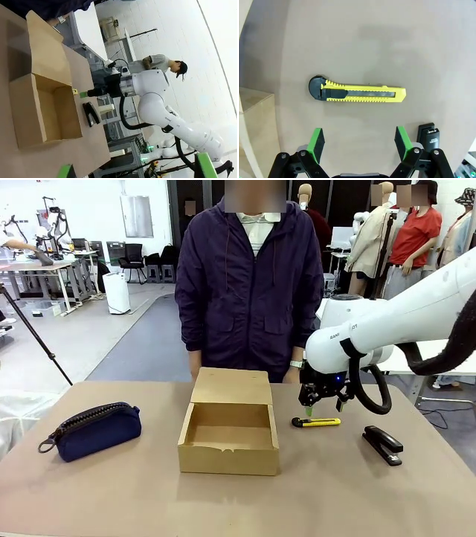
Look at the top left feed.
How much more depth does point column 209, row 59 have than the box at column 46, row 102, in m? 3.28 m
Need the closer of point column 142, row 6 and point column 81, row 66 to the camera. point column 81, row 66
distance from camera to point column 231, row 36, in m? 3.90 m
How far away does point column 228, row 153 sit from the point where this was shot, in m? 3.68 m
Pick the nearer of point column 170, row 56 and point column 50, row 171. point column 50, row 171
